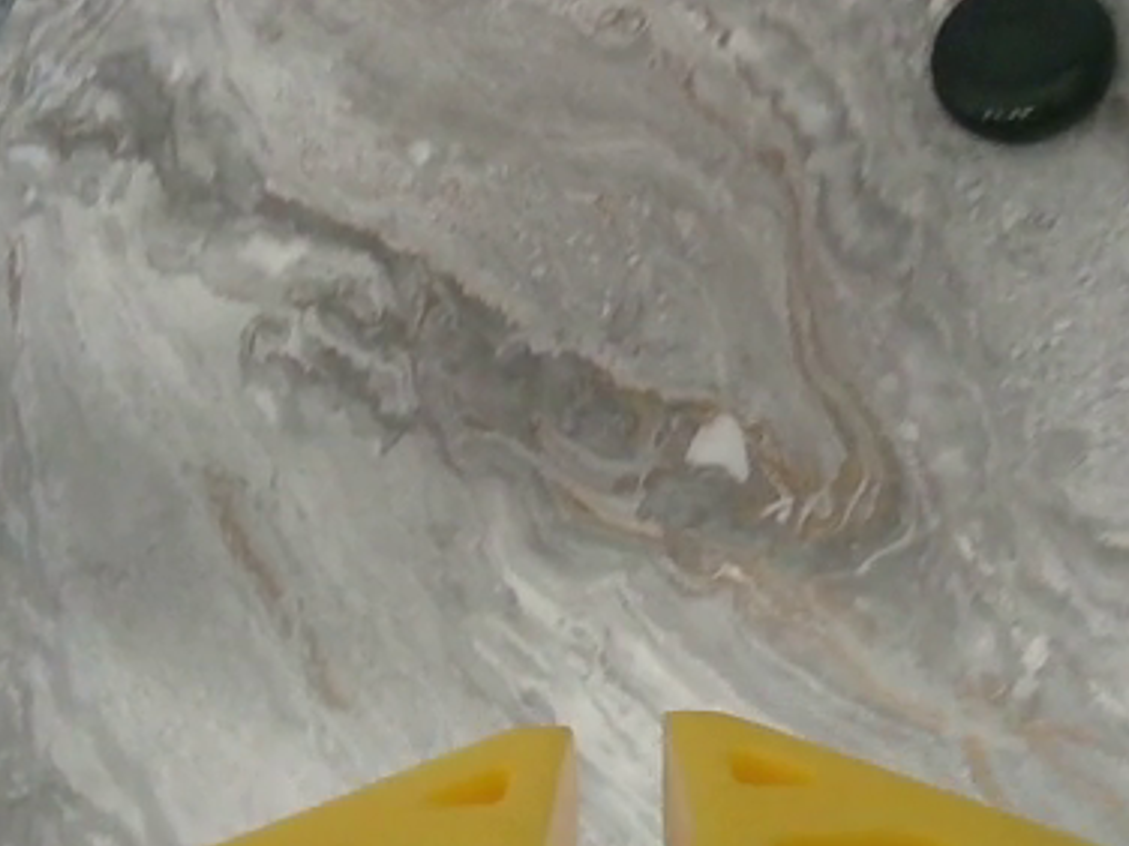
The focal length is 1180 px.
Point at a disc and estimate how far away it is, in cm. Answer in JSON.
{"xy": [1022, 55], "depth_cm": 31.2}
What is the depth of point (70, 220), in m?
0.574
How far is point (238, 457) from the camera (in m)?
0.462
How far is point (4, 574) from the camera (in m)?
0.524
